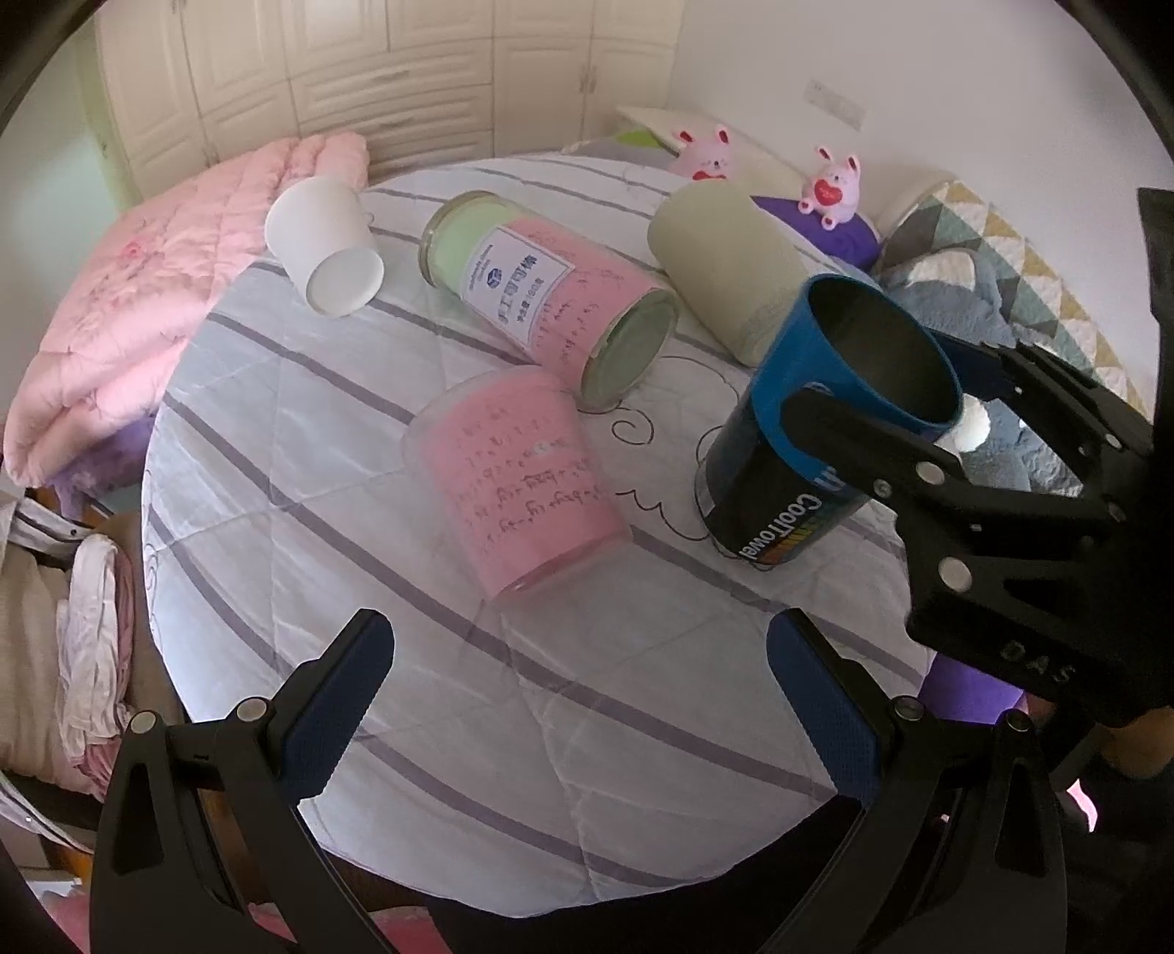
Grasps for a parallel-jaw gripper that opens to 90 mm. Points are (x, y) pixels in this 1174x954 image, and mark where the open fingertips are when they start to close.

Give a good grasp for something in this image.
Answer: [[409, 522], [613, 456]]

